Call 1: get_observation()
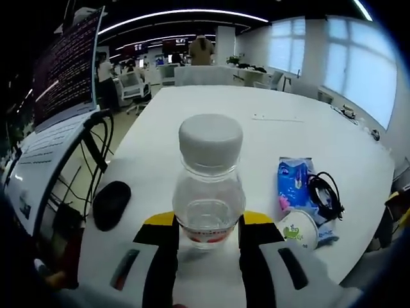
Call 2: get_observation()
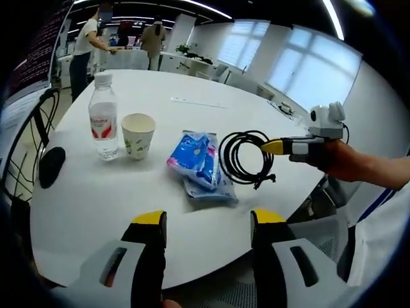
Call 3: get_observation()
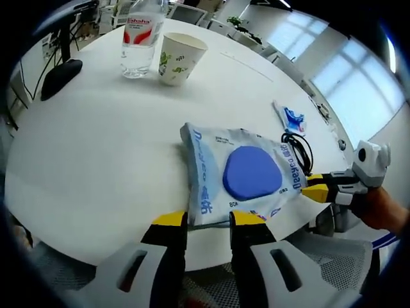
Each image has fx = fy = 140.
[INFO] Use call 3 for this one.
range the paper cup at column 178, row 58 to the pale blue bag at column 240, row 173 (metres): 0.174
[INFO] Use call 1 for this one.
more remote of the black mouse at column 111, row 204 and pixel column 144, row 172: pixel column 144, row 172
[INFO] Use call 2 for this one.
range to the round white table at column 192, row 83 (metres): 0.840
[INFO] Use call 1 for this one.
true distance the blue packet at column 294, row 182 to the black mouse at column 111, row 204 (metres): 0.339
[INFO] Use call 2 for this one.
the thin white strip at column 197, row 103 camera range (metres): 0.597
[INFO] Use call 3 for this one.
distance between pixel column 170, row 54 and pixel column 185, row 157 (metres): 0.143
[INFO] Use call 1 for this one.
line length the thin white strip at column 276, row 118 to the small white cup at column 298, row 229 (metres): 0.483
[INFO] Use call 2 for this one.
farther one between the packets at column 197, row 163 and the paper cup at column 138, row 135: packets
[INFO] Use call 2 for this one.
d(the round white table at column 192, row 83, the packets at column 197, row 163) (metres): 0.757
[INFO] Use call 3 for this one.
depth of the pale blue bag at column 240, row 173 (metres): 0.159
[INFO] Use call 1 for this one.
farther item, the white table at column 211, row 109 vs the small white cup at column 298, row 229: white table
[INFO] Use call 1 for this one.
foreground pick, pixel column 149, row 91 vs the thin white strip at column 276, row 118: thin white strip at column 276, row 118
